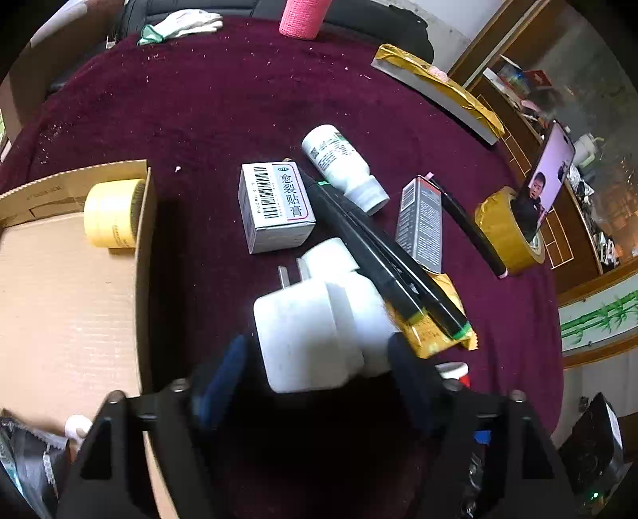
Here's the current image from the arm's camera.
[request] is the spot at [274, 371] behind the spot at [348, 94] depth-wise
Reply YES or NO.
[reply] NO
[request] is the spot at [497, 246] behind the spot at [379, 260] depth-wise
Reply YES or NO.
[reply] YES
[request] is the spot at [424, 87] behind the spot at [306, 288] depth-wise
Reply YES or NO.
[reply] YES
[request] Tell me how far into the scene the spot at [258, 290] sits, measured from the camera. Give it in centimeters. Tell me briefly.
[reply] Roughly 14.2 cm.
